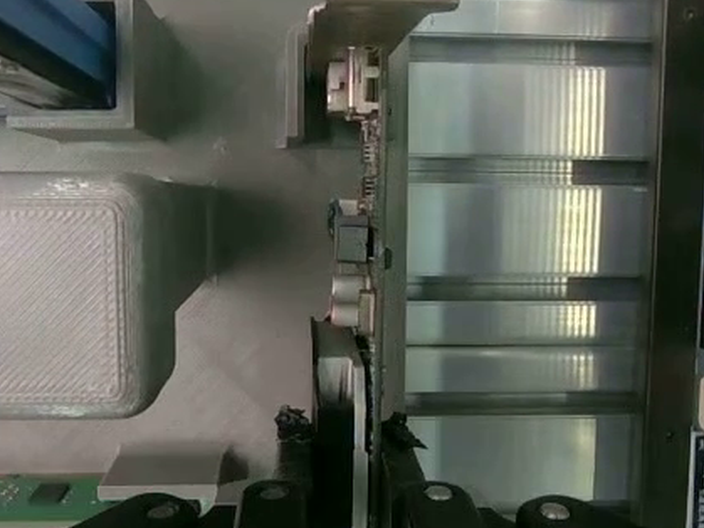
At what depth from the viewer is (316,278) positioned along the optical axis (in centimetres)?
21.8

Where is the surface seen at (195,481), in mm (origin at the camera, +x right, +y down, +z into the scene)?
(-47, 65, 198)

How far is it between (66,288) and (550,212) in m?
0.185

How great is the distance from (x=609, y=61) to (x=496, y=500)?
0.510 feet

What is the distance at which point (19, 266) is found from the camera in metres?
0.071

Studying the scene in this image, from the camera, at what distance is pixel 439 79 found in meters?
0.219

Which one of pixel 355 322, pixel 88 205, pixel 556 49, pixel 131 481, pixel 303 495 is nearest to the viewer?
pixel 88 205

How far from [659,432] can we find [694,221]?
69 mm

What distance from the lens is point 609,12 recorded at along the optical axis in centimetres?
22.1

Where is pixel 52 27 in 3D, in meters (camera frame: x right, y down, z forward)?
(-0.061, -0.048, 0.129)

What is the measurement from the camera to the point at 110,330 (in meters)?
0.073

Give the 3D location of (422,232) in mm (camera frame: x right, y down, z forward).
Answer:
(23, -11, 225)

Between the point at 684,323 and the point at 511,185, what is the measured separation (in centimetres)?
7.0

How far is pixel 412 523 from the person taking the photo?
0.100 meters

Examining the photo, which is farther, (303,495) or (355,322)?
(355,322)

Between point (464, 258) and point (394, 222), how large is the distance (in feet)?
0.094

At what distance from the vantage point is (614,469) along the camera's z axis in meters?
0.239

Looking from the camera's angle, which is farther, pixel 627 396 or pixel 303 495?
pixel 627 396

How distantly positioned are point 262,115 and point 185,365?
0.085 meters

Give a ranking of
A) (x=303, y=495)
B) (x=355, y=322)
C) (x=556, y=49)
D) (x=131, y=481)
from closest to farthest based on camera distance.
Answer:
1. (x=303, y=495)
2. (x=355, y=322)
3. (x=131, y=481)
4. (x=556, y=49)

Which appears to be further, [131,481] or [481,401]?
[481,401]

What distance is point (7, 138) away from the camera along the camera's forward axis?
0.201m

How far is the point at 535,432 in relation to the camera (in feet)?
0.775
